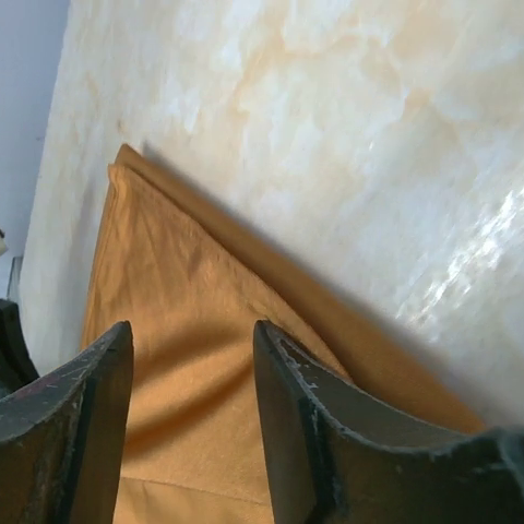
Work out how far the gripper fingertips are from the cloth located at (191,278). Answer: The gap from the gripper tips to the cloth located at (191,278) is around 1.6 inches.
